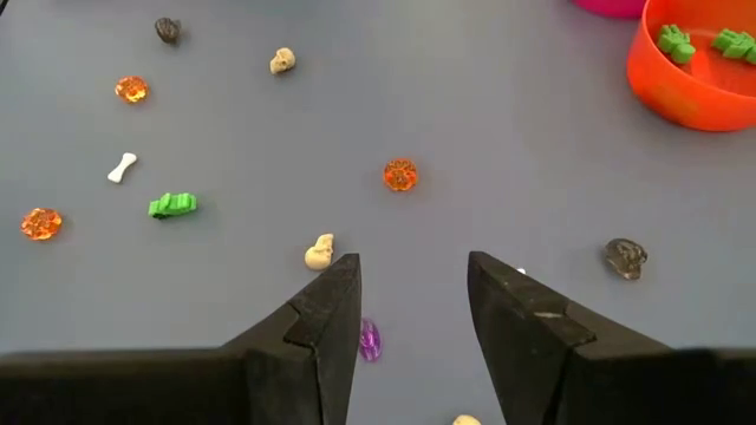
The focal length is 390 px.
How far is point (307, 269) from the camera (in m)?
0.25
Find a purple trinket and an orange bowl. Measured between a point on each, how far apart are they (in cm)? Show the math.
Purple trinket: pixel (371, 347), depth ≈ 22.2 cm
Orange bowl: pixel (699, 93), depth ≈ 23.3 cm
Offset in the image plane ≈ 25.2 cm
Depth offset = 23.3 − 22.2 = 1.1 cm
Total distance = √(offset in the image plane² + depth offset²) = √(25.2² + 1.1²) = 25.2 cm
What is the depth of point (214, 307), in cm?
24.2
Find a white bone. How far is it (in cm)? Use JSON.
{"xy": [130, 158], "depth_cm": 29.6}
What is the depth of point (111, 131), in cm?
31.2
